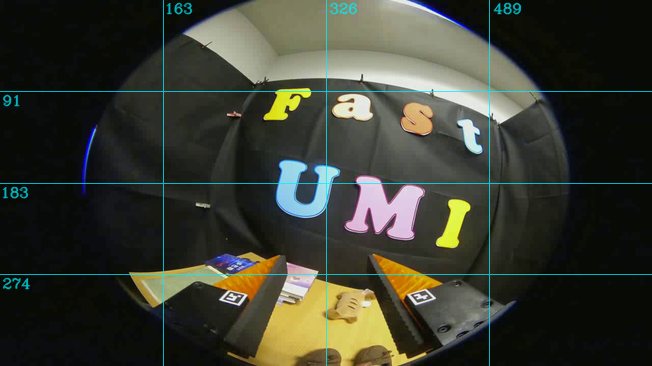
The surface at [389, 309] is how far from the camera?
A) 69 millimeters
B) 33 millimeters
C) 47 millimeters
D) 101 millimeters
A
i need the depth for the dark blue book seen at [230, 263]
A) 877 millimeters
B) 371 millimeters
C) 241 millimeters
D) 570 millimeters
D
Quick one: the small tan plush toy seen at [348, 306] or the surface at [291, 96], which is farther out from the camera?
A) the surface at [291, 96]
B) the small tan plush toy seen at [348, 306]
A
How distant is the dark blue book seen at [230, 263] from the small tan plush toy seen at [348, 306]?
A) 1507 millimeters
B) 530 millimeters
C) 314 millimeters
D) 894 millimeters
B
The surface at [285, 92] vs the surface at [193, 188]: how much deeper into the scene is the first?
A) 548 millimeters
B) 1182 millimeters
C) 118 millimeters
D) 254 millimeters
D
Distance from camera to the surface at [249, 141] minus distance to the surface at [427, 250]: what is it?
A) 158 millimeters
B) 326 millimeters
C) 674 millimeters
B
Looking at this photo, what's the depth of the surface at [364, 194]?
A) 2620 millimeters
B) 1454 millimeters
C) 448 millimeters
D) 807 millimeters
D
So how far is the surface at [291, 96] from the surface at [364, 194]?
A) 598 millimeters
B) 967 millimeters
B
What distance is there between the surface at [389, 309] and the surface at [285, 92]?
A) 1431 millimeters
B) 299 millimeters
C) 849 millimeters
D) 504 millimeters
A
